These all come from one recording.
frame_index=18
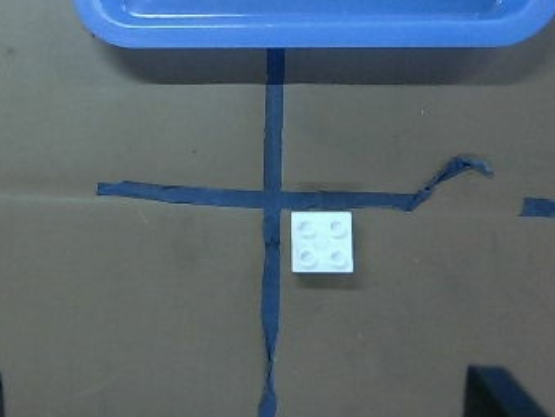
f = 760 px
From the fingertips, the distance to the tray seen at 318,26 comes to 27.2 centimeters.
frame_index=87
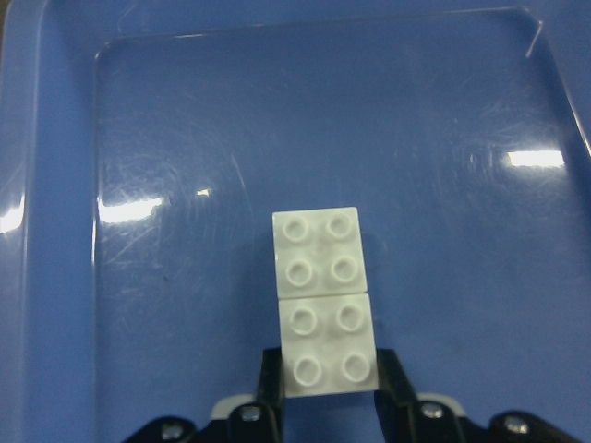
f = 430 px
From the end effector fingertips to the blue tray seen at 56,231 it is 11.5 centimeters.
